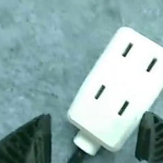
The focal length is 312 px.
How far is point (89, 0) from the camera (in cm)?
16.5
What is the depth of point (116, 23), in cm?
16.0
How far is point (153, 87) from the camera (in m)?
0.129
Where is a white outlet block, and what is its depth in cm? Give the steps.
Position in the image: (124, 87)
Edge pixels: (81, 149), (151, 41)
Size in pixels = sqrt((151 - 81)^2 + (149 - 41)^2) = 129 px
True size ≈ 5.6 cm
Depth = focal length * true size / size in pixels = 312 * 5.6 / 129 = 13.5 cm
